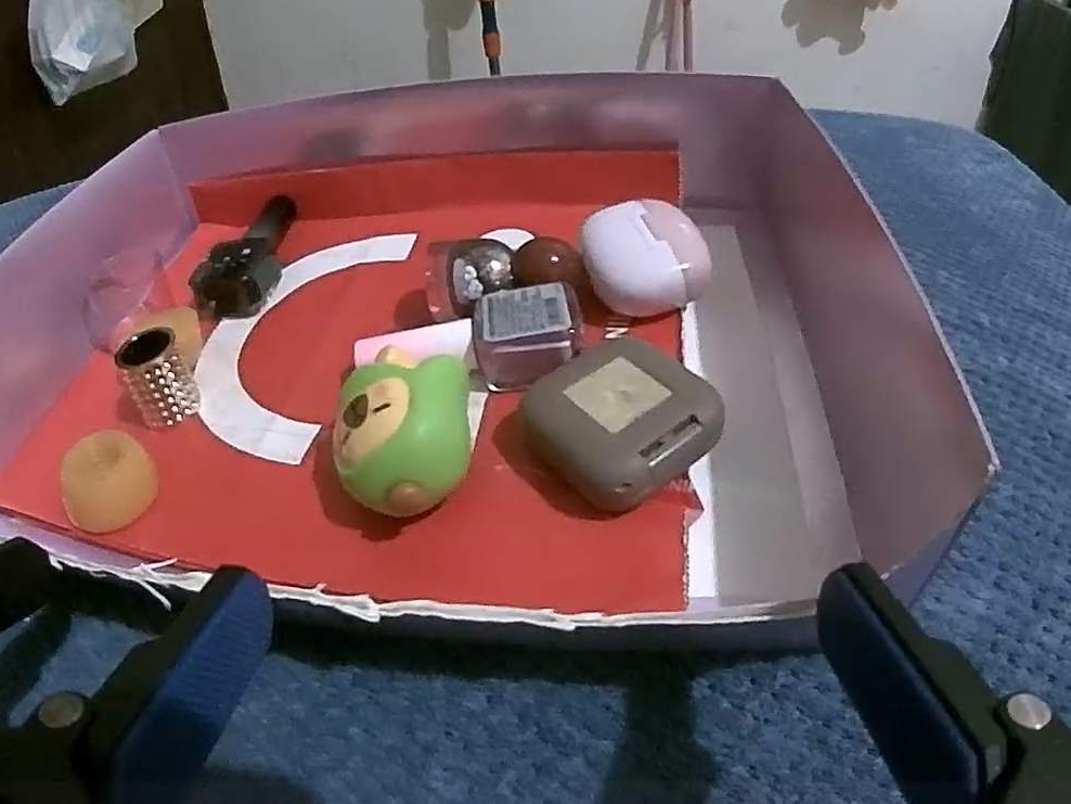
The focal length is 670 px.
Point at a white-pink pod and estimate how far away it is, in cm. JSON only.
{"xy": [646, 257], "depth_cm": 23.0}
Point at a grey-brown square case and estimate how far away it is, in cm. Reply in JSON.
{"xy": [624, 411], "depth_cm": 18.0}
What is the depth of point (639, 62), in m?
1.292
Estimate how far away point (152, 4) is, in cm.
101.9
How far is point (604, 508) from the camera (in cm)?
17.5
